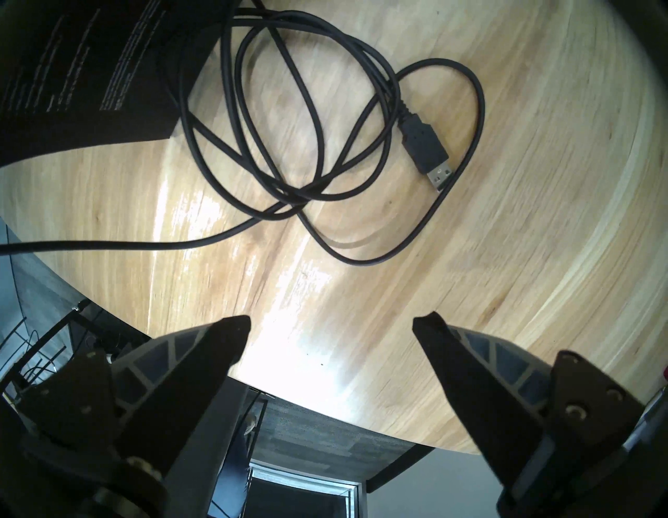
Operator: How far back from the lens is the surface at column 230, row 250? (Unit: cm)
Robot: Estimated at 15.3cm.
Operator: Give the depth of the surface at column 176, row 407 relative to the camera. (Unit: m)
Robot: The depth is 0.062m.
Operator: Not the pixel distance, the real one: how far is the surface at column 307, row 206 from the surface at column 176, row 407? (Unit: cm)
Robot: About 10.9cm.
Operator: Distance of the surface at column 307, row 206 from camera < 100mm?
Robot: no
